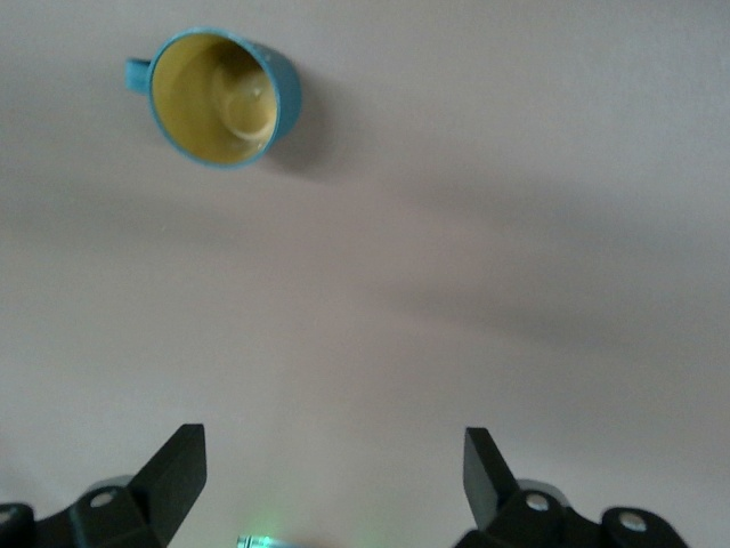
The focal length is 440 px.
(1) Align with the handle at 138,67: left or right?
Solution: Left.
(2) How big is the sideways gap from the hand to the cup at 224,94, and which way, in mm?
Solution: Left 104mm.
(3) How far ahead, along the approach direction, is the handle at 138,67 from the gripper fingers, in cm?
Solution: Approx. 13.9cm.
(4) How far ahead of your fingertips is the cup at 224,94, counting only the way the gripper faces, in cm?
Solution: Approx. 21.8cm.
